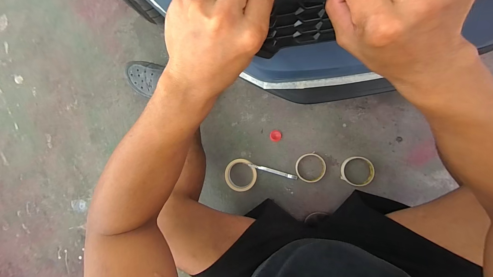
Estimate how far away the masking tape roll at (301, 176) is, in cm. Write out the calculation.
Edge pixels: (295, 167), (326, 167)
Real span ≈ 9.5 cm
Span in the image = 326 - 295 = 31 px
Focal length ≈ 220 px
Distance = focal length × real span / span in the image = 220 × 9.5 / 31 = 67.4 cm
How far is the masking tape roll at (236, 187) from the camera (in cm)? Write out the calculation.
Edge pixels: (240, 158), (240, 192)
Real span ≈ 10.6 cm
Span in the image = 192 - 158 = 34 px
Distance = focal length × real span / span in the image = 220 × 10.6 / 34 = 68.6 cm
